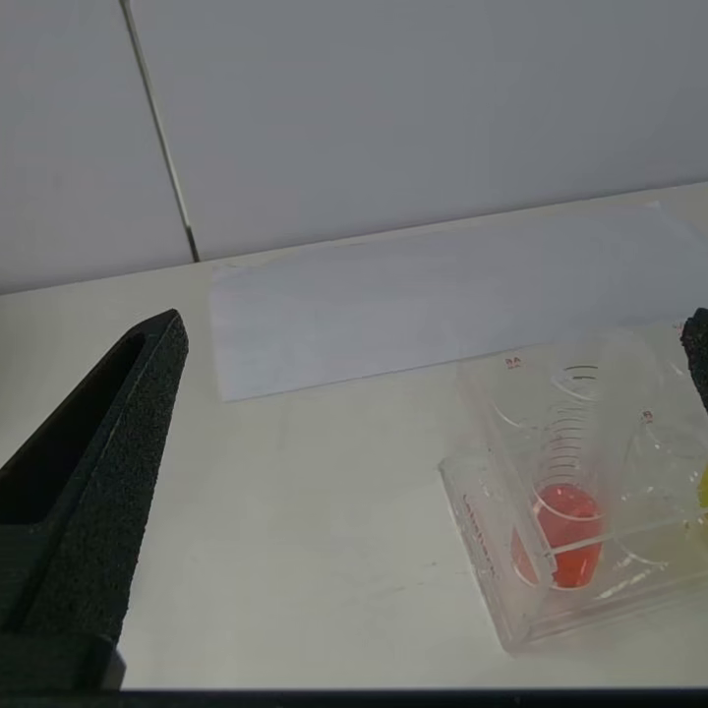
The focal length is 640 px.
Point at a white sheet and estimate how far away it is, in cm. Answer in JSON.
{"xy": [356, 311], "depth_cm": 36.2}
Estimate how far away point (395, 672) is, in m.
0.241
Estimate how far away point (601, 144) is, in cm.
41.1
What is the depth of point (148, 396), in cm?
10.1
